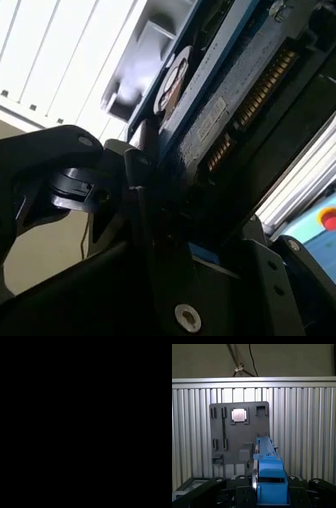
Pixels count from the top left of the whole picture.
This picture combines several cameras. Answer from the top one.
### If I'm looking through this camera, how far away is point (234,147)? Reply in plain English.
The z-distance from the camera to point (234,147) is 0.105 meters.

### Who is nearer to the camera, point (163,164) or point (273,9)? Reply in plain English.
Of point (163,164) and point (273,9), the shallower in depth is point (273,9).

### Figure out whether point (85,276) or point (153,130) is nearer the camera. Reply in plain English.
Of point (153,130) and point (85,276), nearest the camera position is point (85,276).

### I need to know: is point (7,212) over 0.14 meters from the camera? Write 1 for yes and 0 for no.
0

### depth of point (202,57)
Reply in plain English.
In camera coordinates, point (202,57) has a depth of 0.150 meters.

